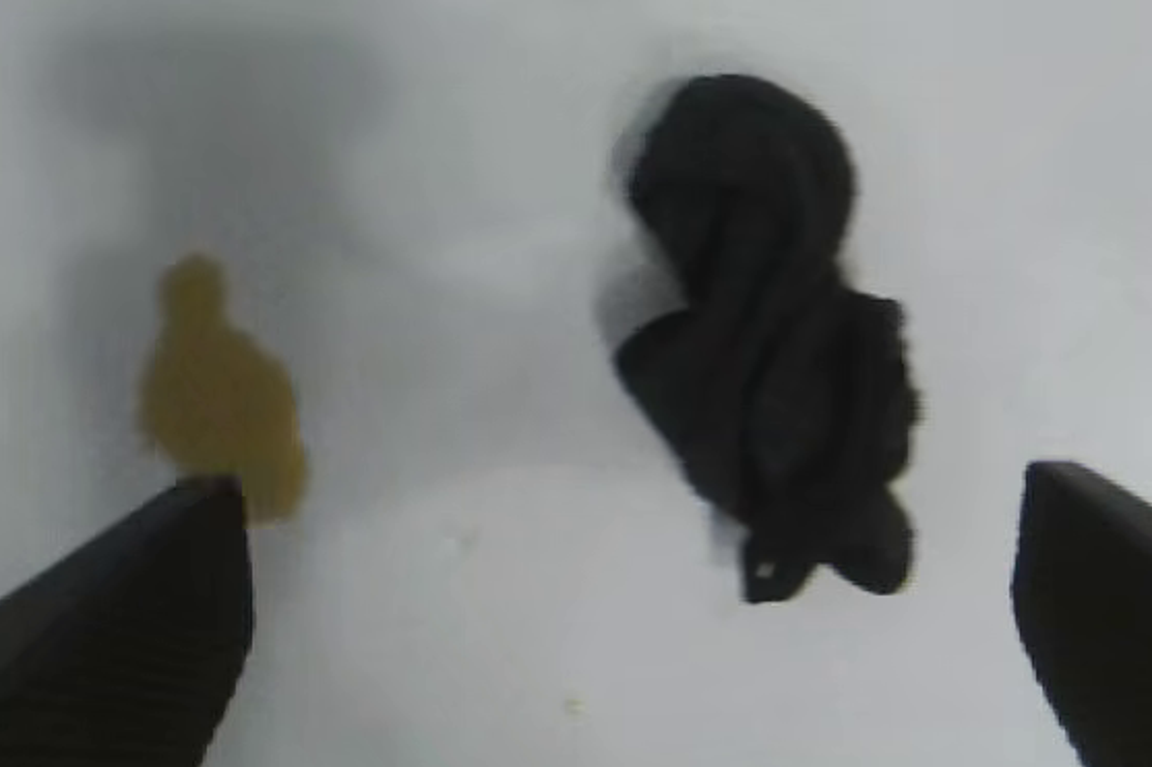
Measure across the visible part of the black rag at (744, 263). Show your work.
Physical span: about 12.1 cm
Edges: (711, 77), (803, 584)
Span in pixels = sqrt((803 - 711)^2 + (584 - 77)^2) = 515 px
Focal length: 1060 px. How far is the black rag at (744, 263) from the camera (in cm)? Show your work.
Distance = focal length * physical span / span in pixels = 1060 * 12.1 / 515 = 24.9 cm
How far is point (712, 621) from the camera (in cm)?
27.0
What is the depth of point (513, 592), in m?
0.277
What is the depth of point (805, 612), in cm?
26.7
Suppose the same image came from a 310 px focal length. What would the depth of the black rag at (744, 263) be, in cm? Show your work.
Distance = focal length * physical span / span in pixels = 310 * 12.1 / 515 = 7.3 cm
